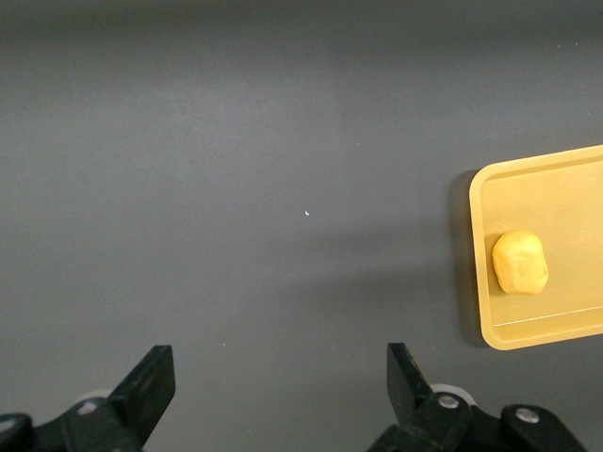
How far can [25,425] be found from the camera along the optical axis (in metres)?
0.10

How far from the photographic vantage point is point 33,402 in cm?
52.4

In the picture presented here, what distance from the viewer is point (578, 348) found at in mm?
539

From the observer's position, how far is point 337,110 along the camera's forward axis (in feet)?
1.55

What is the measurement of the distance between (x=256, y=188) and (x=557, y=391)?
54.2 cm

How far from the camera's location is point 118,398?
0.12 meters

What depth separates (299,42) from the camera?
0.46 meters

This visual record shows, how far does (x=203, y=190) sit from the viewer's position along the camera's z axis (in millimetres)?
485

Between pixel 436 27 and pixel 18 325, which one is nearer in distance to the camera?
pixel 436 27

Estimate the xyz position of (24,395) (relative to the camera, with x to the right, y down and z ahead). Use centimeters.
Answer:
(-40.4, 23.8, 52.2)

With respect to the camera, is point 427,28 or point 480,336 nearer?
point 427,28

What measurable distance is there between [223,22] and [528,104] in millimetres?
409

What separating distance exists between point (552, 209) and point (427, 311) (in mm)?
222

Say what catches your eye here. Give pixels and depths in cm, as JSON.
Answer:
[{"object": "tray", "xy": [565, 188], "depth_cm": 49.6}, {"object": "potato", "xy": [518, 263], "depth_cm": 46.7}]

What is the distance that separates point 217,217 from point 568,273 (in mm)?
501

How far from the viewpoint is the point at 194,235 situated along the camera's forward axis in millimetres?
494

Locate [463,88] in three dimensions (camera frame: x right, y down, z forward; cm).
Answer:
(20.7, -18.6, 47.4)
